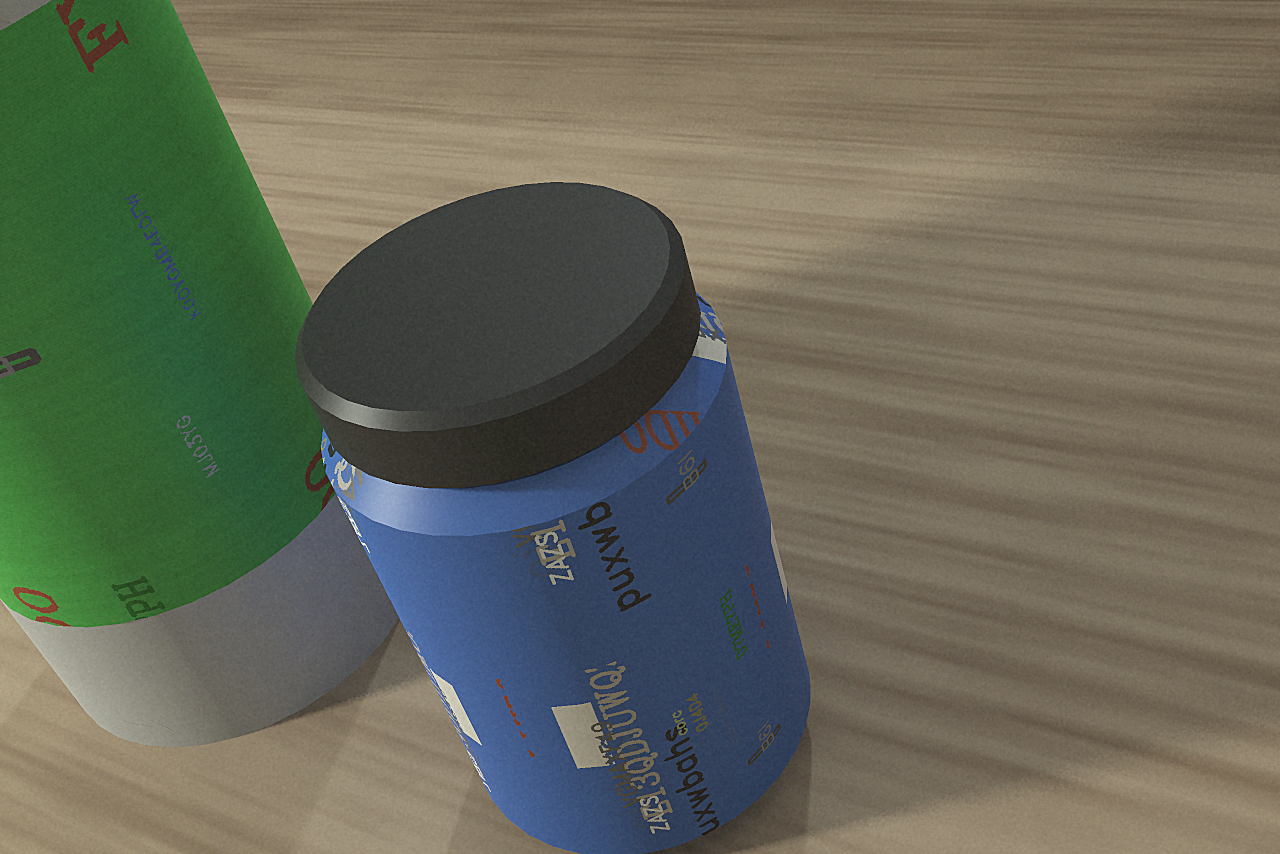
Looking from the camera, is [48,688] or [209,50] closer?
[48,688]

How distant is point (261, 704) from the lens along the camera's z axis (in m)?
0.309

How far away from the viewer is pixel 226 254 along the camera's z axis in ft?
0.881

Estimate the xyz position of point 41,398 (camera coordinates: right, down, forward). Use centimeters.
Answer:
(-10.6, -0.5, 25.3)

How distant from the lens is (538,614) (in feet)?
0.715

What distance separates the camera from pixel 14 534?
27.3 centimetres

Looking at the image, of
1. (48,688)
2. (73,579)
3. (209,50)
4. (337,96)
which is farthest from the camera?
(209,50)

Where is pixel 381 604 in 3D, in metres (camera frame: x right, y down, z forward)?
(-0.058, 0.040, 0.322)

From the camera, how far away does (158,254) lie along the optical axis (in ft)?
0.834

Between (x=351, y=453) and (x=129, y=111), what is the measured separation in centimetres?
8.0

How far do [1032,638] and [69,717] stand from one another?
0.707 ft

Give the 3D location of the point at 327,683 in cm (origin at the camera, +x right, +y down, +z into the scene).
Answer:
(-6.9, 5.6, 31.5)

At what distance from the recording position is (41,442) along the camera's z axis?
0.258 meters

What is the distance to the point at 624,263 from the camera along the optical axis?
0.708 ft

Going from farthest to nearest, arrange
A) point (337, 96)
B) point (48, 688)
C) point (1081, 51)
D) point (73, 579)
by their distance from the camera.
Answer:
point (337, 96)
point (1081, 51)
point (48, 688)
point (73, 579)

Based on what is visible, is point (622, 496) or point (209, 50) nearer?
point (622, 496)

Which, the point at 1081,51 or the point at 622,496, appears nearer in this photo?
the point at 622,496

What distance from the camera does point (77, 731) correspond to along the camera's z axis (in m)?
0.325

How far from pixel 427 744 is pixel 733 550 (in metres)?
0.100

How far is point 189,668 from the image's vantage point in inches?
11.72

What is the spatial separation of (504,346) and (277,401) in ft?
0.309

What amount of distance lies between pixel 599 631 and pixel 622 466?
0.029 metres

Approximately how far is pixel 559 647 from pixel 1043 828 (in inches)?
3.71
